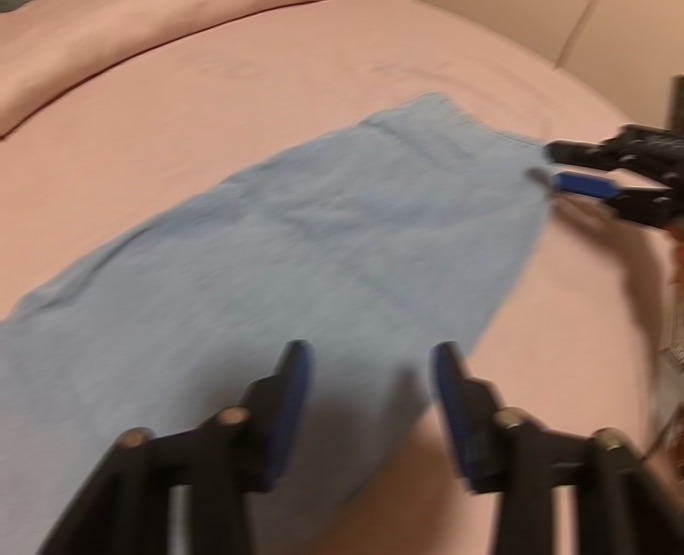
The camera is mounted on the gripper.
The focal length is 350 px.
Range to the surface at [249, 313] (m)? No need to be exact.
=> It's 0.16 m away.
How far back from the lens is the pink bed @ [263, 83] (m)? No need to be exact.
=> It's roughly 0.28 m from the lens.
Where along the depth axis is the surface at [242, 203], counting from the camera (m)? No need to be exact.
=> Approximately 0.20 m.
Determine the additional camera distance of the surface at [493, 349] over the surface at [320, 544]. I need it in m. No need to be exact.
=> 0.05 m more distance.
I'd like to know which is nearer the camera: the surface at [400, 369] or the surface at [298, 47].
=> Should be the surface at [400, 369].
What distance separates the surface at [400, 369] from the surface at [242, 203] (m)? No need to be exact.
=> Approximately 0.13 m.
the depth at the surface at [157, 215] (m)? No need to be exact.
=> About 0.19 m from the camera.
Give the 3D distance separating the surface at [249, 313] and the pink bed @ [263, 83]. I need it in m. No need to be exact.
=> approx 0.23 m
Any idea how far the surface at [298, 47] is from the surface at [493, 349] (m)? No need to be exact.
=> Around 0.36 m, point to point.
